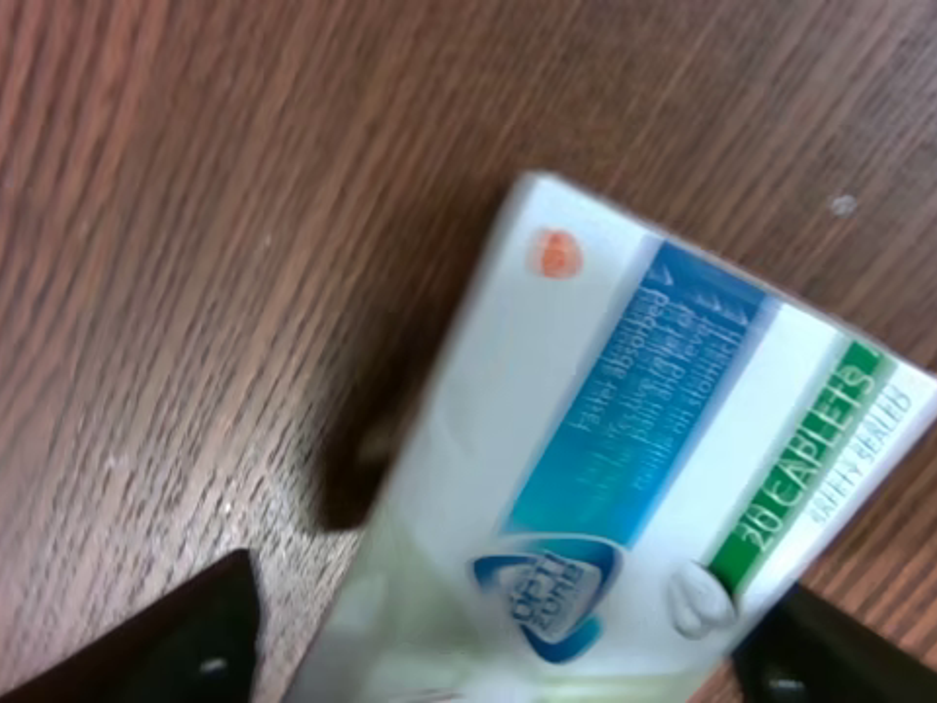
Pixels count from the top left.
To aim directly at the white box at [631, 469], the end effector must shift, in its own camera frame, up.
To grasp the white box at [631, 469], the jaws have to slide right.
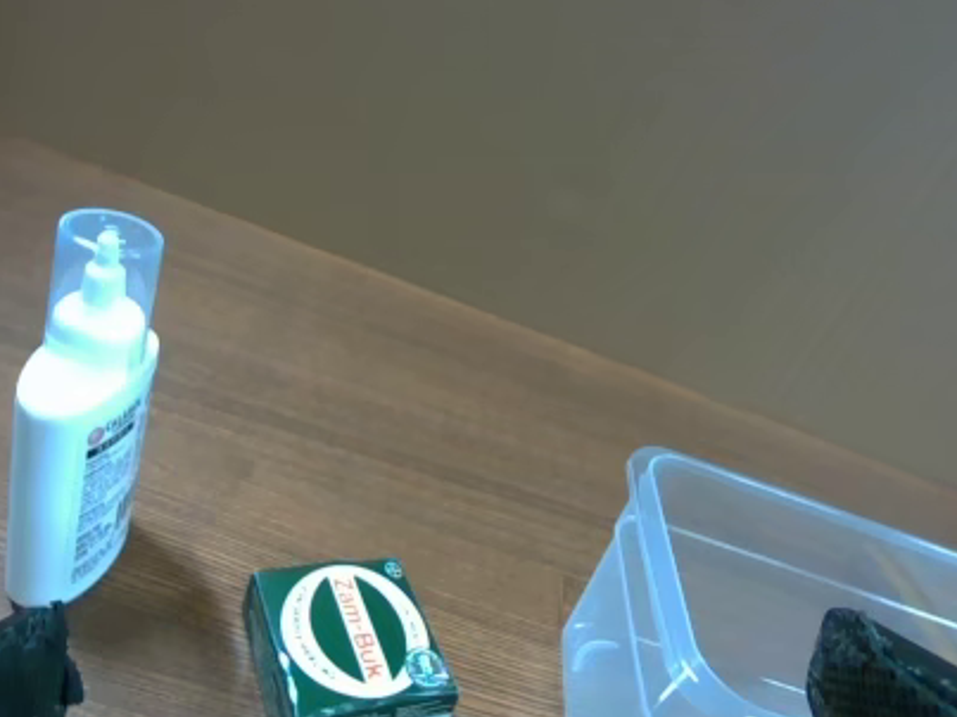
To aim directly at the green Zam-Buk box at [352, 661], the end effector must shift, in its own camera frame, down.
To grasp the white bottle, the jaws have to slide left.
